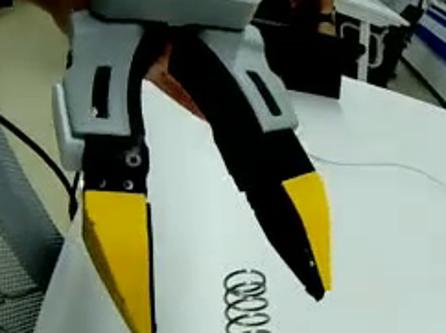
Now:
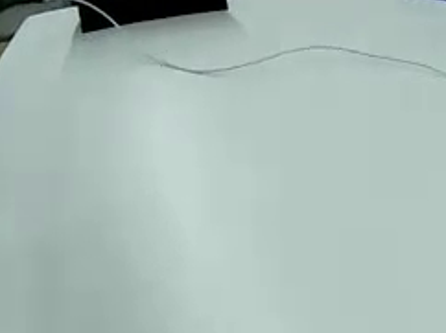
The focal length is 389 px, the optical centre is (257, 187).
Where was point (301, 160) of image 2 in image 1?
[376, 257]
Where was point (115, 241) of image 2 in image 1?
[248, 277]
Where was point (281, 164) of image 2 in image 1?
[363, 256]
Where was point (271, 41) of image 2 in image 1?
[369, 146]
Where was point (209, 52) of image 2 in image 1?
[322, 141]
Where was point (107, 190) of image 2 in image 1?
[244, 236]
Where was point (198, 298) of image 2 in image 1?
[299, 331]
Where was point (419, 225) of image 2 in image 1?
[439, 325]
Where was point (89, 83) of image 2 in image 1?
hidden
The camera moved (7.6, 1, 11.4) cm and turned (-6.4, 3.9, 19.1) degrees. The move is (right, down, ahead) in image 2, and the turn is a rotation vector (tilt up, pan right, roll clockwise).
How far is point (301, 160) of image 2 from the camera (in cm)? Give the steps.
In image 1: (376, 257)
Lens distortion: too large to triangulate
Depth by eye ≈ 29.1 cm
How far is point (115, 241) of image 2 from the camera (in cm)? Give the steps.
In image 1: (248, 277)
Lens distortion: too large to triangulate
Depth by eye ≈ 22.4 cm
